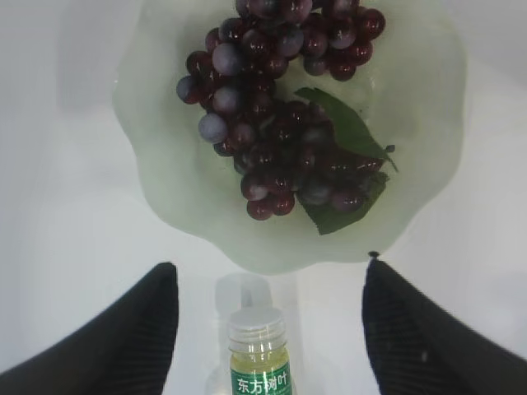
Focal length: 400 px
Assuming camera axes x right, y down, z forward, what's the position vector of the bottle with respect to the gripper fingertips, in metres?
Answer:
[-0.004, 0.088, 0.139]
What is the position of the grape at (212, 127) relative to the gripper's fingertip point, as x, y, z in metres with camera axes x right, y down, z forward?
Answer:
[-0.032, -0.066, 0.120]
